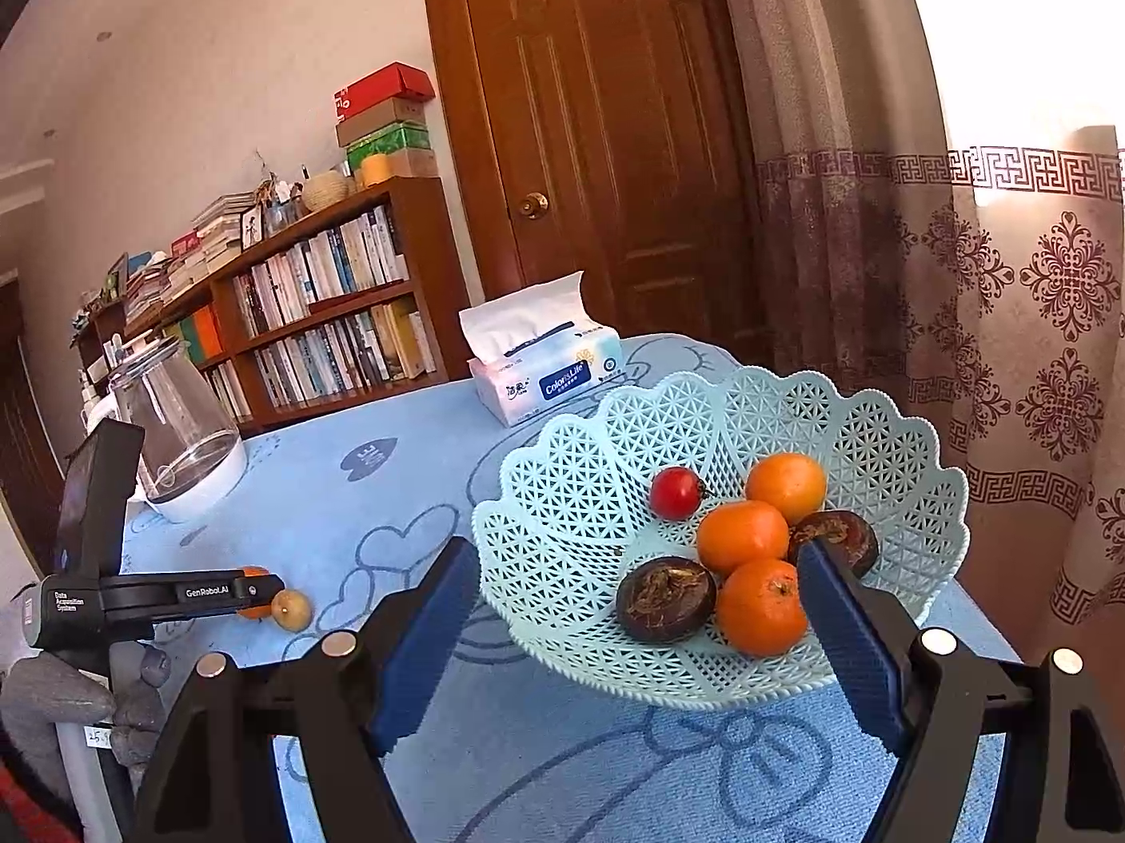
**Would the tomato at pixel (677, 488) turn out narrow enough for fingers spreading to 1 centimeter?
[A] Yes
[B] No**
[B]

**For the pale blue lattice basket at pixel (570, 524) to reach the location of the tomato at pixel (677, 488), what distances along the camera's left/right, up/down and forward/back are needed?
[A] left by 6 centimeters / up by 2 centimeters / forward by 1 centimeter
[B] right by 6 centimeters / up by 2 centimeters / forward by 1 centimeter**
[B]

